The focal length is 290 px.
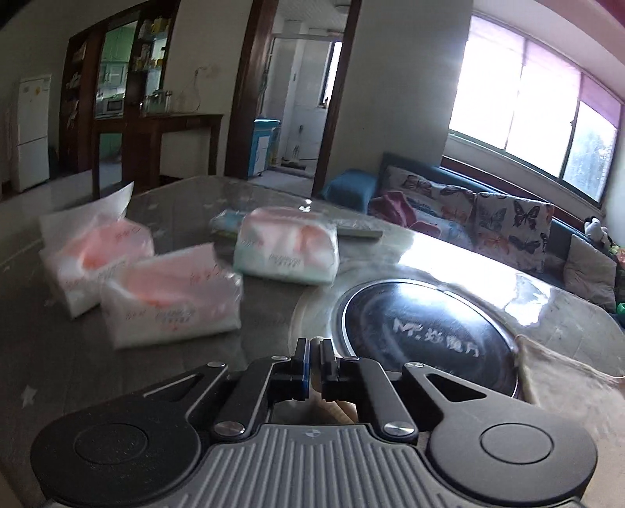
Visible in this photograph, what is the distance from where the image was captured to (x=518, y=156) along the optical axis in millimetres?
2082

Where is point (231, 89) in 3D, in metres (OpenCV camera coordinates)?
(-0.668, -1.498, 1.914)

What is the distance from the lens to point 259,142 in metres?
2.910

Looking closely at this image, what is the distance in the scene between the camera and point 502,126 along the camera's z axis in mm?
2018

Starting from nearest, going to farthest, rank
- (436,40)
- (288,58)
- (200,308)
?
(200,308) < (436,40) < (288,58)

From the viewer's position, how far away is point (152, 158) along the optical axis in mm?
1578

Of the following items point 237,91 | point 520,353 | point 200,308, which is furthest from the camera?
point 237,91

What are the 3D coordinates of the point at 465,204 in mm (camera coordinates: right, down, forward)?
(950, -448, 1614)

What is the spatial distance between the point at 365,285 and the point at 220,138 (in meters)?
2.273

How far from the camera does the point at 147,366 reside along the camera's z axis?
7.90 inches

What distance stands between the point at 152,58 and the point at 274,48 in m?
1.774

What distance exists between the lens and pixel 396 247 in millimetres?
498

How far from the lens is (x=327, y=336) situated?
0.920 ft

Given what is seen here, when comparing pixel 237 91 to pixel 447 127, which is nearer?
pixel 447 127

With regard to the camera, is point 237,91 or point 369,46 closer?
point 369,46

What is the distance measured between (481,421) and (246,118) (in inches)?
99.70

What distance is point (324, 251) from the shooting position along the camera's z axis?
33.3cm

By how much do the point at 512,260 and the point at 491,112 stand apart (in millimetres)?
1522

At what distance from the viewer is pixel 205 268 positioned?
9.22 inches

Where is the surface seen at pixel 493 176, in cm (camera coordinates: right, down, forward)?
(143.2, -80.4, 191.4)

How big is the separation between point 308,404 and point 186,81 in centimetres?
275.7

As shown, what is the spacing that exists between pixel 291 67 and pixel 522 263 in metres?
3.812
